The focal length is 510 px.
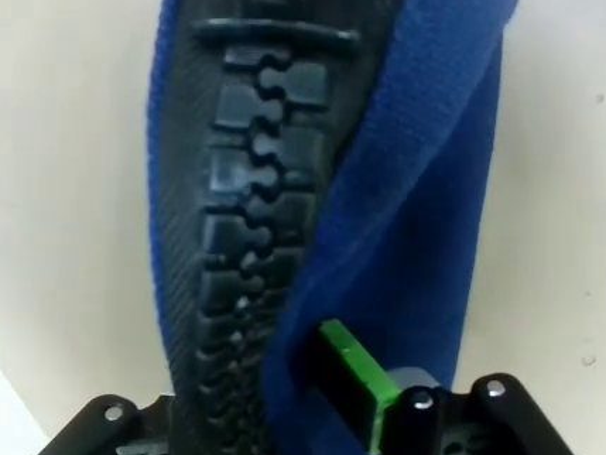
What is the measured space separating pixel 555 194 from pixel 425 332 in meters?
0.060

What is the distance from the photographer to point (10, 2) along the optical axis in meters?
0.145

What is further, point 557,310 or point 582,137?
point 557,310

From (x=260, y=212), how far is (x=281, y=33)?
24 millimetres

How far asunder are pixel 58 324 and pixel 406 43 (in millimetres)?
185

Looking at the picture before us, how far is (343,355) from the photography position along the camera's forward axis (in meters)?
0.115

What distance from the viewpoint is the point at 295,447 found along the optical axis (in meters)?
0.095

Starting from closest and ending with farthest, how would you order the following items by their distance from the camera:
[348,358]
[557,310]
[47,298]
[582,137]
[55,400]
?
1. [348,358]
2. [582,137]
3. [557,310]
4. [47,298]
5. [55,400]

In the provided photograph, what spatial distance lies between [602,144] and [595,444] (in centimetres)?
13.6

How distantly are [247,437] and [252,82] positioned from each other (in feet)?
0.193

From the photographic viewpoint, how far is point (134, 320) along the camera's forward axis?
191 mm

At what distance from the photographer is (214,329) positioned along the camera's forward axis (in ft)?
0.240

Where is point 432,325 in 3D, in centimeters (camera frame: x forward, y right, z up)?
(15.4, 4.1, -3.1)

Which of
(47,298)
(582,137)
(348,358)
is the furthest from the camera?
(47,298)

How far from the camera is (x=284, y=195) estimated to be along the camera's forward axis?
0.224 ft

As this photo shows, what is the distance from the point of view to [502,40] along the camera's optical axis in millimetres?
131

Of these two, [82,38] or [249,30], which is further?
[82,38]

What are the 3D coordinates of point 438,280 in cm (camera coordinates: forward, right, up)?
(14.8, 4.1, -1.6)

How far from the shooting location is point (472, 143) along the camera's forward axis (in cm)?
13.4

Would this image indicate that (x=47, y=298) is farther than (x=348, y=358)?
Yes

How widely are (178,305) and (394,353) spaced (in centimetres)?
9.6

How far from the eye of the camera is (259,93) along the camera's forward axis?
0.065 metres

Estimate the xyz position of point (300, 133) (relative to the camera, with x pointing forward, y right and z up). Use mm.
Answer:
(67, 0, 12)
